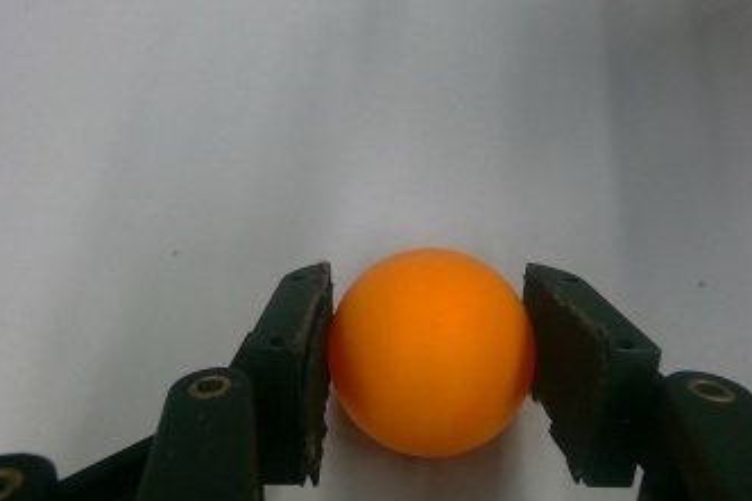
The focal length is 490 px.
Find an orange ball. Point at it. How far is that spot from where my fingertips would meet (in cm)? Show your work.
Where the fingertips would meet: at (429, 300), depth: about 11.2 cm
Orange ball: at (429, 350), depth: about 6.9 cm
Ahead = object depth - fingertip depth = 6.9 - 11.2 = -4.3 cm
Right of the fingertips: about -0.4 cm
Down from the fingertips: about 0.5 cm
Straight-line distance = sqrt(ahead^2 + right^2 + down^2) = sqrt((-4.3)^2 + (-0.4)^2 + 0.5^2) = 4.3 cm
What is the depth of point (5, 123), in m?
0.145
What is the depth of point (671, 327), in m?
0.118
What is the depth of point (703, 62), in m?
0.147
